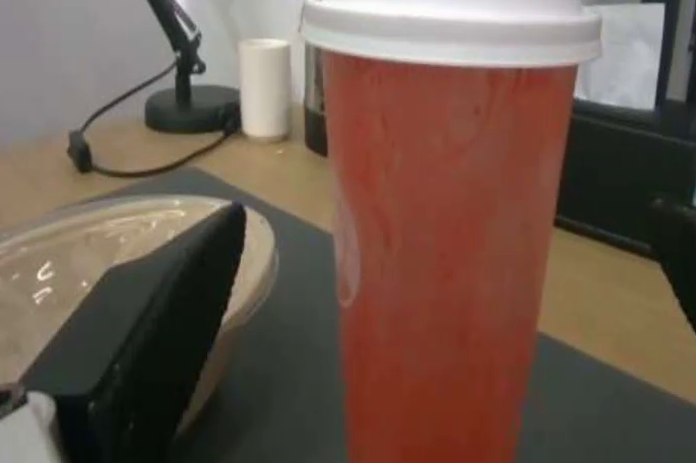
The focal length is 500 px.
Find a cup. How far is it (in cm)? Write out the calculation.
Location: (265, 58)
Edges: (240, 90), (289, 89)
Size in pixels = √((289 - 240)² + (90 - 89)²) = 49 px
Real size ≈ 7.0 cm
Depth = focal length · real size / size in pixels = 500 · 7.0 / 49 = 71.4 cm
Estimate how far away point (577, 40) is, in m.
0.122
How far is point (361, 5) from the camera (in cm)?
12.5
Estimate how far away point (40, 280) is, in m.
0.285
